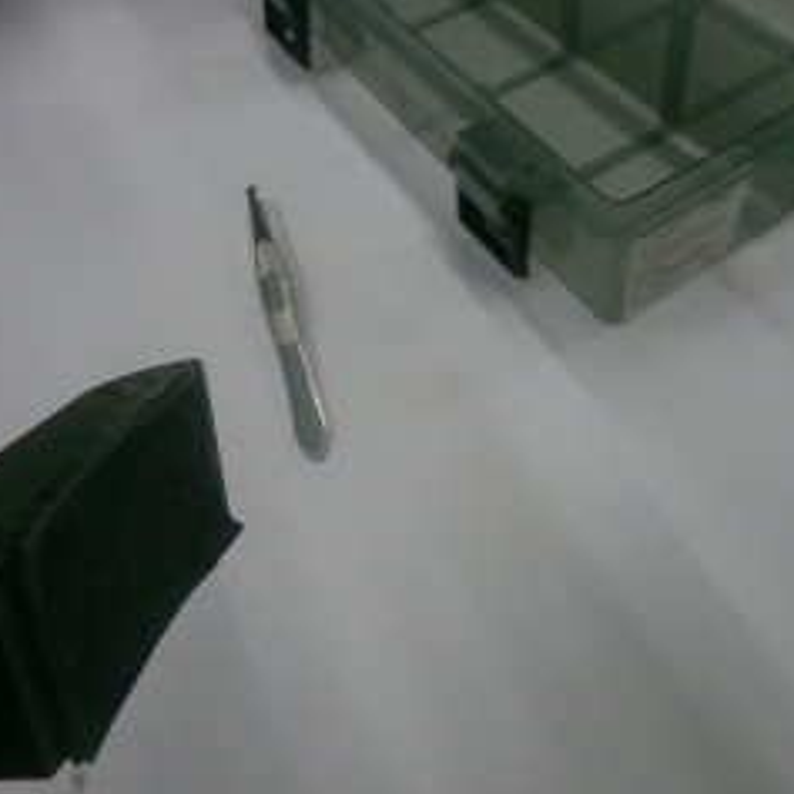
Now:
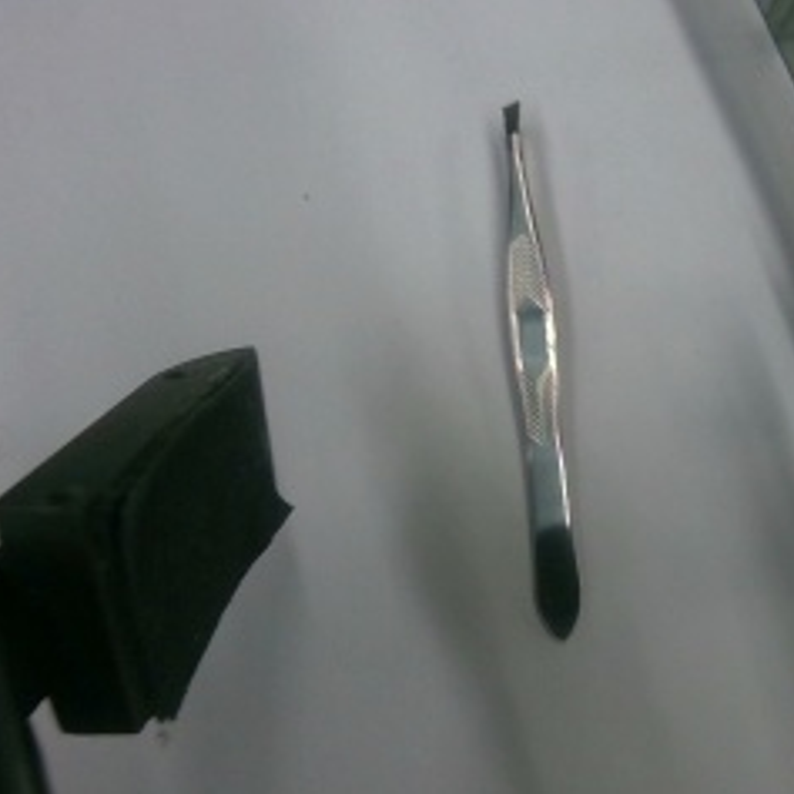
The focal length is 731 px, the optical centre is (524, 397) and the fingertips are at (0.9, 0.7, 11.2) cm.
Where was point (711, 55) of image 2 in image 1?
[378, 150]
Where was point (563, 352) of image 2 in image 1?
[299, 294]
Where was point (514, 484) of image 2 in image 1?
[275, 374]
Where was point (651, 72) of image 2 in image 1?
[341, 161]
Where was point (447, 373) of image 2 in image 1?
[229, 333]
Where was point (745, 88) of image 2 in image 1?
[402, 161]
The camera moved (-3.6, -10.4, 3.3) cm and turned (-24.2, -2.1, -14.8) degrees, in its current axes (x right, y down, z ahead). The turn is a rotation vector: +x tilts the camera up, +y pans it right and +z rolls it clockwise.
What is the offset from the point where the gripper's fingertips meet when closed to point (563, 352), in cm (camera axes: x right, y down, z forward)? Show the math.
In image 1: (299, 294)
Lens distortion: small
Corrected for the turn = (299, 294) rotated by (24.2, 2.1, 14.8) degrees = (373, -123)
Shift in y = -123 - 352 = -475 px
Pixels from centre = -123 - 397 = -520 px
Depth = (focal length * move down - pixels from centre * move ahead) / shift = (731 * (-10.4) - (-520) * 3.3) / (-475) = (-7602.4 - (-1716)) / (-475) = -5886.4 / (-475) = 12.4 cm
Right of the camera = (x - centre x) * depth / focal length = (563 - 524) * 12.4 / 731 = 0.7 cm
Down from the camera = (y - centre y) * depth / focal length = (352 - 397) * 12.4 / 731 = -0.8 cm
From the fingertips = (right, down, depth) - fingertips = (0.7, -0.8, 12.4) - (0.9, 0.7, 11.2) = (-0.2, -1.5, 1.2) cm
Would the fingertips close on that exact spot? no
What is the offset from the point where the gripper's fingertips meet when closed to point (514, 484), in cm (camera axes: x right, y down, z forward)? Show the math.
In image 1: (275, 374)
Lens distortion: small
Corrected for the turn = (275, 374) rotated by (24.2, 2.1, 14.8) degrees = (333, -25)
Shift in y = -25 - 484 = -509 px
Pixels from centre = -25 - 397 = -422 px
Depth = (focal length * move down - pixels from centre * move ahead) / shift = (731 * (-10.4) - (-422) * 3.3) / (-509) = (-7602.4 - (-1392.6)) / (-509) = -6209.8 / (-509) = 12.2 cm
Right of the camera = (x - centre x) * depth / focal length = (514 - 524) * 12.2 / 731 = -0.2 cm
Down from the camera = (y - centre y) * depth / focal length = (484 - 397) * 12.2 / 731 = 1.5 cm
From the fingertips = (right, down, depth) - fingertips = (-0.2, 1.5, 12.2) - (0.9, 0.7, 11.2) = (-1.1, 0.8, 1.0) cm
Would the fingertips close on that exact spot? maybe
